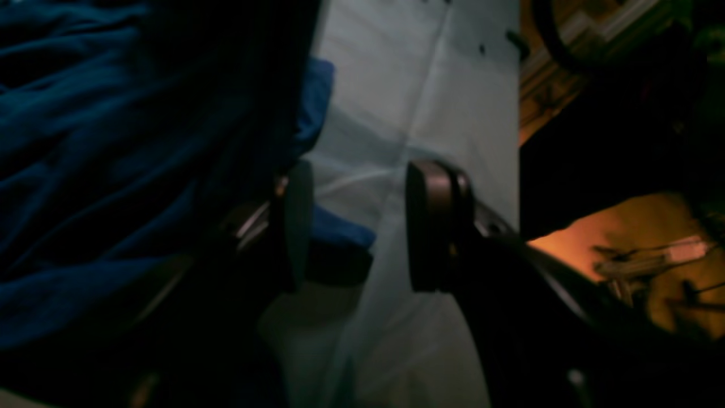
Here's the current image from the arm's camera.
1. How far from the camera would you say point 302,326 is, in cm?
19.8 centimeters
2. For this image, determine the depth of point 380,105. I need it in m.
0.309 meters
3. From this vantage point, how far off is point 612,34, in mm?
633 millimeters
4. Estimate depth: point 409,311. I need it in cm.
23.7 centimeters
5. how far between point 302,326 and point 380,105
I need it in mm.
218 millimeters
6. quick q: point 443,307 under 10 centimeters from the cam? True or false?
false
